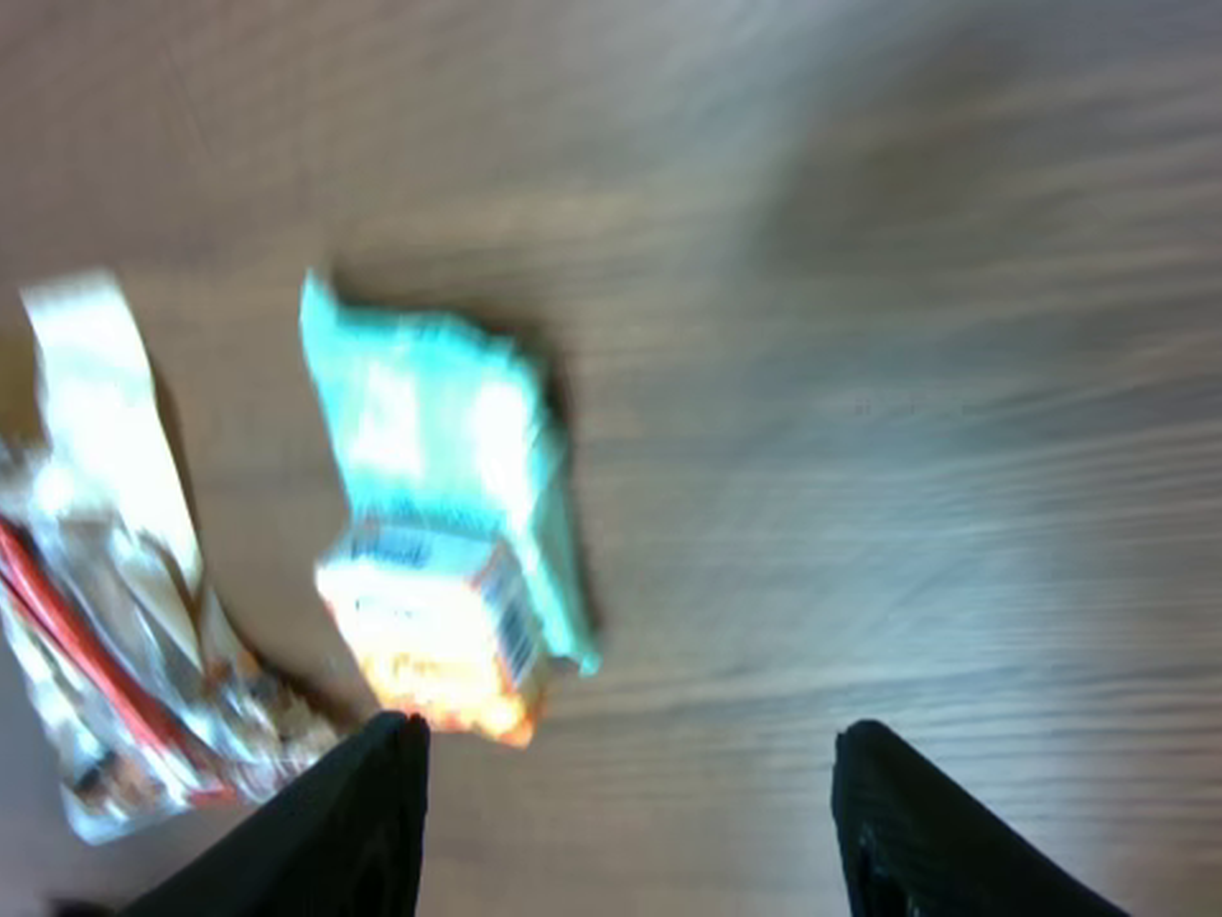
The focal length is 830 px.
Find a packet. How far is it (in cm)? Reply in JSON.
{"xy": [449, 587], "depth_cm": 22.5}
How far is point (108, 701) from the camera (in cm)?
32.9
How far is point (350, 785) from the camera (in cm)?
7.3
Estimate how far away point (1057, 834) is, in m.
0.273
